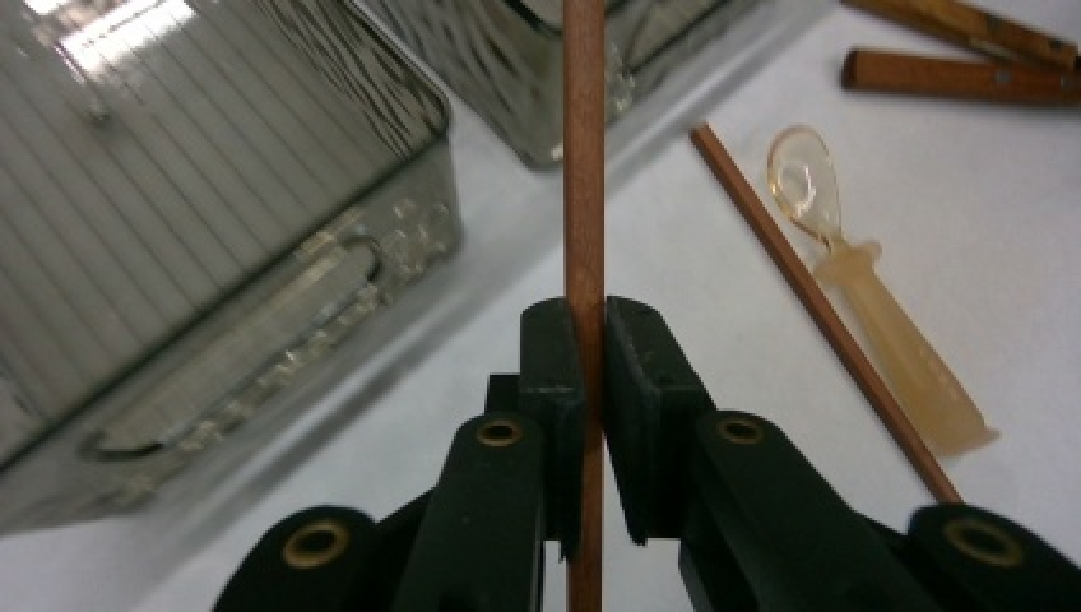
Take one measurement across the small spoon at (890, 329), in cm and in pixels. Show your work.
Physical size ≈ 13.4 cm
Edges: (777, 138), (962, 449)
Size in pixels = √((962 − 777)² + (449 − 138)²) = 362 px
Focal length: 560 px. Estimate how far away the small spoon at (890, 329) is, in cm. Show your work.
Distance from the camera = focal length × physical size ÷ size in pixels = 560 × 13.4 ÷ 362 = 20.7 cm
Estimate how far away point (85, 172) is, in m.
0.205
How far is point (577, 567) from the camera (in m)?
0.094
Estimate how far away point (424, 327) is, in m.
0.199
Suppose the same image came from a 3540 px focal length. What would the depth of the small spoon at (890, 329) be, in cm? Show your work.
Distance from the camera = focal length × physical size ÷ size in pixels = 3540 × 13.4 ÷ 362 = 131.0 cm
